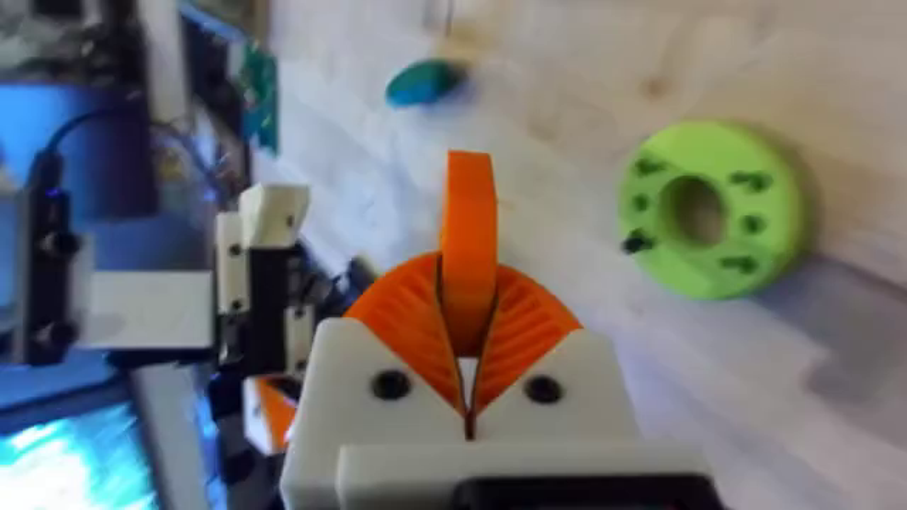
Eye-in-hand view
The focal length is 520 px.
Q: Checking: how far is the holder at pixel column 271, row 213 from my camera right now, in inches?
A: 14.0in.
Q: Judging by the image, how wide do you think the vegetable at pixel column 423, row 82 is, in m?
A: 0.034m.
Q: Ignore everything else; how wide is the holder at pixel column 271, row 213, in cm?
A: 4.6cm.
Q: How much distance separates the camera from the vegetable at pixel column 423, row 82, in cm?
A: 40.3cm.
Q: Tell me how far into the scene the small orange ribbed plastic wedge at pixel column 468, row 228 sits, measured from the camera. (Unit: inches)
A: 6.3in.
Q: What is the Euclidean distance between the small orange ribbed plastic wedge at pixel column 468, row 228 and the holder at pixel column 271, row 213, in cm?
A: 23.6cm.
